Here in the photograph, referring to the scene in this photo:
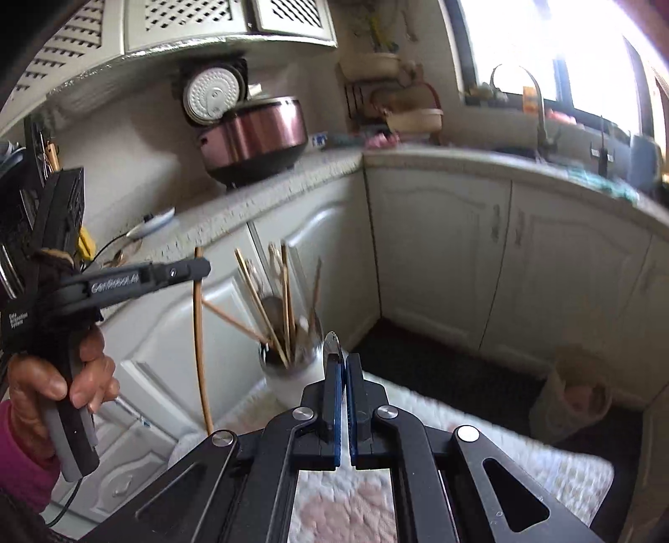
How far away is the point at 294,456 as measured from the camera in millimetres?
65

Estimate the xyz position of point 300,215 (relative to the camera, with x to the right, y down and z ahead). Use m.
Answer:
(-0.089, -0.204, 0.623)

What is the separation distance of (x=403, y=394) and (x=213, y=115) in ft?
3.084

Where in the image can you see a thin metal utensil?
(333, 341)

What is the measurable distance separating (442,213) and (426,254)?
0.532ft

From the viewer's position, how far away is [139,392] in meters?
0.393

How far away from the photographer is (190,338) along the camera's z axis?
18.65 inches

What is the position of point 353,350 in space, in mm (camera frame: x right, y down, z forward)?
(69, 221, 1056)

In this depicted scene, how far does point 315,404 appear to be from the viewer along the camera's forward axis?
0.284 ft

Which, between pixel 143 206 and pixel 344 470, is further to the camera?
pixel 143 206

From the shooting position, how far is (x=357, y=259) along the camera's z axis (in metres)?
0.882

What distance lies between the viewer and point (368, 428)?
0.243ft

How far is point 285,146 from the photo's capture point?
21.82 inches

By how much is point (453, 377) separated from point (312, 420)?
975mm

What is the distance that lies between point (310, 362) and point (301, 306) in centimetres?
41.9

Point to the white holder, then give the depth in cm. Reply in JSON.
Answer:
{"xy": [289, 376], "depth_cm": 30.6}

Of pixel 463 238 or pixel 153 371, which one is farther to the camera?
pixel 463 238

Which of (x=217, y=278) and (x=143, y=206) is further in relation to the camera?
(x=143, y=206)

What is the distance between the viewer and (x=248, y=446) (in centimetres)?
6.6

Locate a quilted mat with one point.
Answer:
[533, 461]
